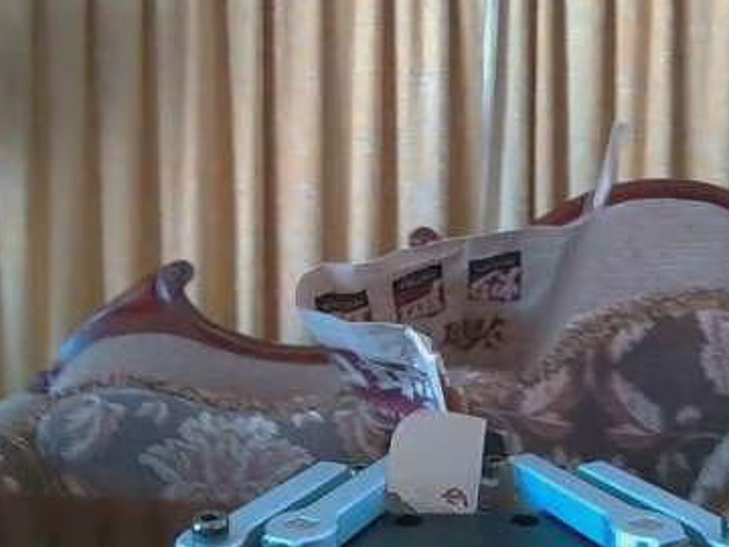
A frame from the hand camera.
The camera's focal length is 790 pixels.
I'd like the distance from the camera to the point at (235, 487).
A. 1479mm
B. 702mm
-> A.
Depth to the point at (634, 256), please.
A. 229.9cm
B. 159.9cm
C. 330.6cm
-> B.
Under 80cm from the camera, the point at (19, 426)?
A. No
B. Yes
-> A.
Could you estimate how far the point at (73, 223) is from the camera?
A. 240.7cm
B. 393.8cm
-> A.
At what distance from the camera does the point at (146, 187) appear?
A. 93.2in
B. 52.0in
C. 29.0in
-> A.
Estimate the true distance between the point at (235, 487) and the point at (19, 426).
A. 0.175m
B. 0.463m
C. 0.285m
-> B.
